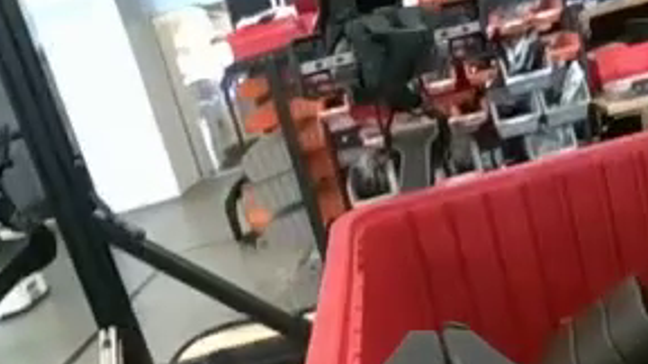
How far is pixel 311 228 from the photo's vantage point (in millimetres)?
2675

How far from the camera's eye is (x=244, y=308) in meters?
0.811

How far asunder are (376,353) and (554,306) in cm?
27.8

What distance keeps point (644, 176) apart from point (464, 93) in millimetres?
1769

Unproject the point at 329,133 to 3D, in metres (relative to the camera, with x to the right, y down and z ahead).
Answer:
(0.023, -0.158, 2.464)

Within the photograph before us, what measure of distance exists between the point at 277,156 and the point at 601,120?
3.834 ft

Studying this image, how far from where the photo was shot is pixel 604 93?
89.21 inches

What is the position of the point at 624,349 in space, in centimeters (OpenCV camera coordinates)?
(18.2, 10.1, 42.2)

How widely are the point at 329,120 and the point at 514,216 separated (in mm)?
1886

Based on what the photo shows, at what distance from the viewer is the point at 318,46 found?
0.670m

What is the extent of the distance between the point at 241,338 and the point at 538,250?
45.8 centimetres

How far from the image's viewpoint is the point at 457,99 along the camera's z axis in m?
2.327

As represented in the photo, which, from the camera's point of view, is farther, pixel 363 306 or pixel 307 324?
pixel 307 324

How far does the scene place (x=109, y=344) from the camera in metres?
0.811

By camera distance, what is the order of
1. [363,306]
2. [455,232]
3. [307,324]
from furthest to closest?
[307,324]
[455,232]
[363,306]

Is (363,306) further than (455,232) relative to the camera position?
No

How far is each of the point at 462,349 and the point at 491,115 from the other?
223.1 centimetres

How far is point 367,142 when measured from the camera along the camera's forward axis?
2.413 m

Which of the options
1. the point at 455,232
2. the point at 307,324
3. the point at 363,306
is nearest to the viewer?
the point at 363,306

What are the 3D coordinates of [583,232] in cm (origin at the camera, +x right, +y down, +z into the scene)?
(21.4, 4.2, 58.3)

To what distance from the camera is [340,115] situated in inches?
96.06

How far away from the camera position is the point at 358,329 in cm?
36.5
